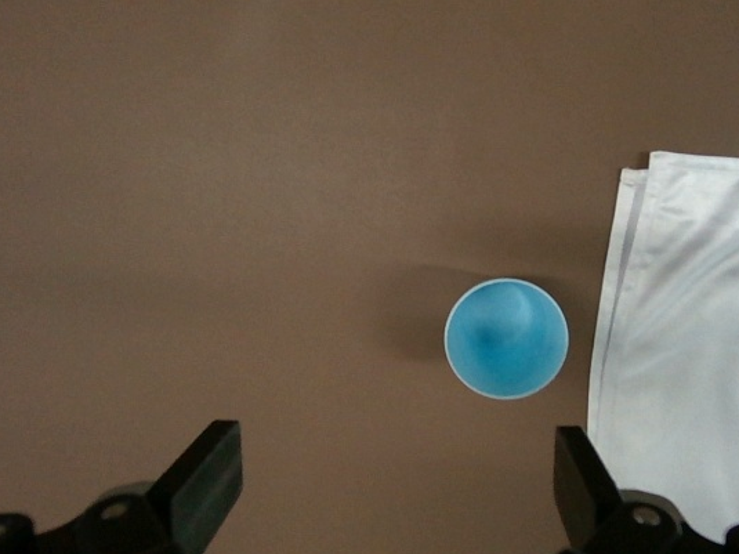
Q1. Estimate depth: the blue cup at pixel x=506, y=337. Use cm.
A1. 41.6 centimetres

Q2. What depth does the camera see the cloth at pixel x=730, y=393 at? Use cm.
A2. 41.0 centimetres

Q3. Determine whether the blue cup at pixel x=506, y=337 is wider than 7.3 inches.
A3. No

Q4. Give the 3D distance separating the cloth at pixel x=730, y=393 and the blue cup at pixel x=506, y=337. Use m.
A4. 0.178 metres

